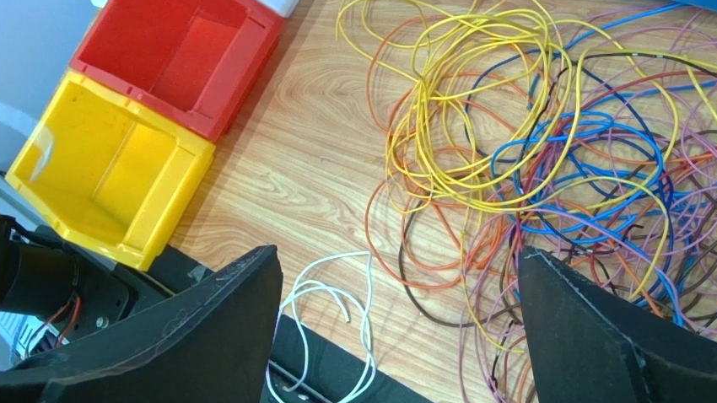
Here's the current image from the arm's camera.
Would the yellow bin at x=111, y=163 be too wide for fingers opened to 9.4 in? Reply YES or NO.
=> NO.
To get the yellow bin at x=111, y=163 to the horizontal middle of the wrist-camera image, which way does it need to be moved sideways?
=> Right.
